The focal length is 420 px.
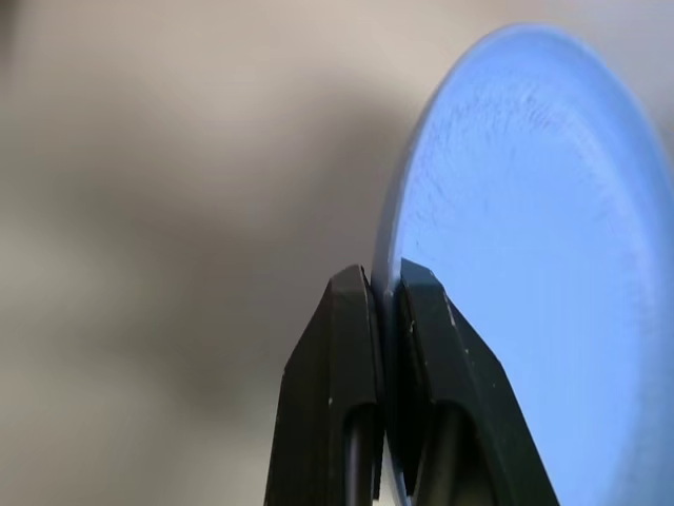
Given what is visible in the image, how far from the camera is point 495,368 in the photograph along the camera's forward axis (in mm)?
67

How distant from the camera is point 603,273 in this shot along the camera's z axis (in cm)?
18.3

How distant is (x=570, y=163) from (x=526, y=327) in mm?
75

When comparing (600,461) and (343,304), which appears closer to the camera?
(343,304)

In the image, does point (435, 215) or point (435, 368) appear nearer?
point (435, 368)

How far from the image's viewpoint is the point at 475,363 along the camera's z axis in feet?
0.218

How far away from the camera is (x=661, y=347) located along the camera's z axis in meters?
0.190

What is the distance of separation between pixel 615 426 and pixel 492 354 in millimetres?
150

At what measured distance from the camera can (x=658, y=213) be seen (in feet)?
0.637

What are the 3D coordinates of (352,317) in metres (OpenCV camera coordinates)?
(0.004, 0.011, 0.072)

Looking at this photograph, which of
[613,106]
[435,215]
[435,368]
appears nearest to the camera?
[435,368]

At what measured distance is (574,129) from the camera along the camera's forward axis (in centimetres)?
17.1

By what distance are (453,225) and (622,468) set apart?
0.435 feet

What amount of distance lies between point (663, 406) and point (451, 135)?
15.8 cm

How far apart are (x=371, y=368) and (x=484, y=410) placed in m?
0.018

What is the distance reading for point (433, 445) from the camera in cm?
6.2

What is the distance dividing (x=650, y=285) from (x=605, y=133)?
0.077 meters

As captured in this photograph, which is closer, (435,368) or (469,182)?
(435,368)

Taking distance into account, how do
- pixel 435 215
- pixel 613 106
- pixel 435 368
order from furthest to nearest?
1. pixel 613 106
2. pixel 435 215
3. pixel 435 368

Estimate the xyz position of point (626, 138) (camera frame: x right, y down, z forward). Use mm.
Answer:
(132, -51, 184)

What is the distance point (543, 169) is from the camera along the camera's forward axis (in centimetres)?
16.0

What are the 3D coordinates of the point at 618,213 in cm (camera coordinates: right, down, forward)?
(13.2, -1.8, 18.9)

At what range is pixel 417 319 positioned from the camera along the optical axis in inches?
2.80
